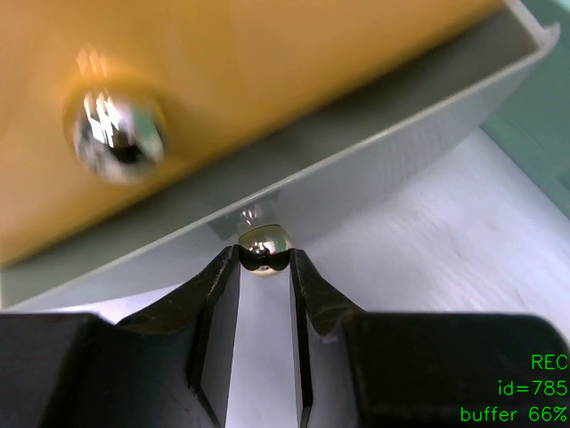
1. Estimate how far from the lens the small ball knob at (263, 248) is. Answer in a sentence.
As far as I can tell, the small ball knob at (263, 248) is 0.138 metres from the camera.
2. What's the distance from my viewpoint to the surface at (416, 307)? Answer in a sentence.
Measured from the camera, the surface at (416, 307) is 0.173 metres away.
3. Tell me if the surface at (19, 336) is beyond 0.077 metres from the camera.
no
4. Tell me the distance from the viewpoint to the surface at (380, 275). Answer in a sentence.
The camera is separated from the surface at (380, 275) by 0.182 metres.
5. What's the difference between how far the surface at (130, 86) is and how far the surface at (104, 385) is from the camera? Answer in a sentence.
Taking the surface at (104, 385) as the reference, the surface at (130, 86) is farther away by 0.037 metres.
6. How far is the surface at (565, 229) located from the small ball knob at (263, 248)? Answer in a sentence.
Between the surface at (565, 229) and the small ball knob at (263, 248), the distance is 0.139 metres.
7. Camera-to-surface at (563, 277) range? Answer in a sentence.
The camera sees the surface at (563, 277) at a depth of 0.155 metres.
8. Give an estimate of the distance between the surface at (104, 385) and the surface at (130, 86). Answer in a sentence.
A string stretched from the surface at (104, 385) to the surface at (130, 86) would measure 0.064 metres.
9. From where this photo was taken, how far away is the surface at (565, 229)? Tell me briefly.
The depth of the surface at (565, 229) is 0.159 metres.
